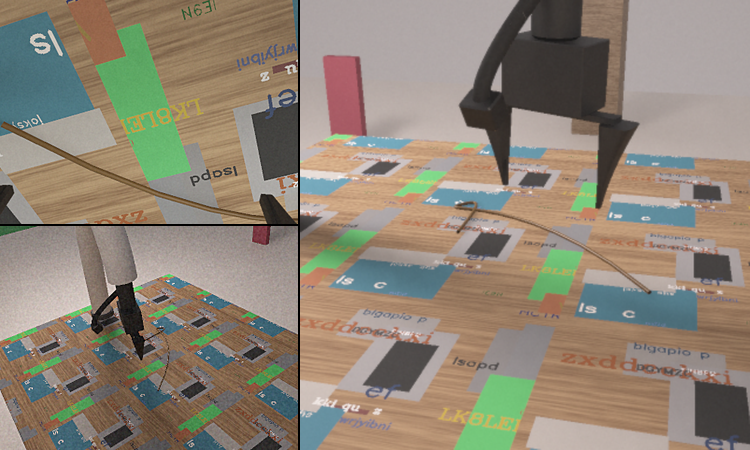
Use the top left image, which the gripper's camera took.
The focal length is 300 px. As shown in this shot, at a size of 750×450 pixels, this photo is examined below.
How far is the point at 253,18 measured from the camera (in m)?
0.17

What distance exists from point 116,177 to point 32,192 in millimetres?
71

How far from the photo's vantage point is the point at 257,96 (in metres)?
0.20

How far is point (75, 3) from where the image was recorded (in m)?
0.17

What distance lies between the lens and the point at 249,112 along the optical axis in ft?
0.67

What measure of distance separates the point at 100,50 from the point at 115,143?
0.07m

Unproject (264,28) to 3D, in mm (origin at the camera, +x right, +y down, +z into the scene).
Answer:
(69, -50, 173)

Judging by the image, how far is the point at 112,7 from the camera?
170mm

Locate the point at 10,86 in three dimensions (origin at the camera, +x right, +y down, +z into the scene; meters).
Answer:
(-0.090, -0.017, 0.197)

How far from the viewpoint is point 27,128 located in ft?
0.70

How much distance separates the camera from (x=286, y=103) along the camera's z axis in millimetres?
199

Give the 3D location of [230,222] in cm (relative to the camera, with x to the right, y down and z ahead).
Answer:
(7.1, 9.7, 26.0)

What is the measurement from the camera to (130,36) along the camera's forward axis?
0.18 meters

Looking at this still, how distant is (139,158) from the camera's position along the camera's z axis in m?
0.23
